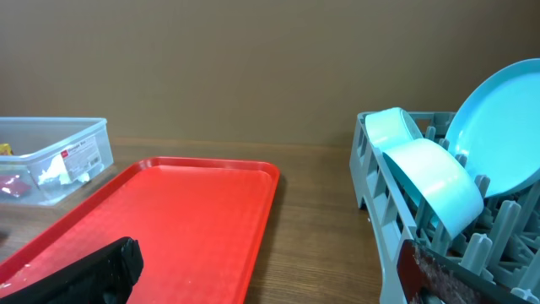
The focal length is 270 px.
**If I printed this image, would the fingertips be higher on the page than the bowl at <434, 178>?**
No.

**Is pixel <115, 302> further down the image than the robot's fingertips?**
Yes.

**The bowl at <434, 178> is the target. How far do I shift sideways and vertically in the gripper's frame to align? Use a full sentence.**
The in-plane displacement from the gripper axis to the bowl at <434, 178> amounts to 161 mm right and 63 mm down.

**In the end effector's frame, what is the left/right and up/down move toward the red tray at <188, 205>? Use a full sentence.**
In the gripper's frame, pointing the fingers straight at the red tray at <188, 205> calls for a shift of 128 mm left and 188 mm down.

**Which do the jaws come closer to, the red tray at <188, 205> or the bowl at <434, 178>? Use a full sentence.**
Between the red tray and the bowl at <434, 178>, the closer to the fingers is the bowl.

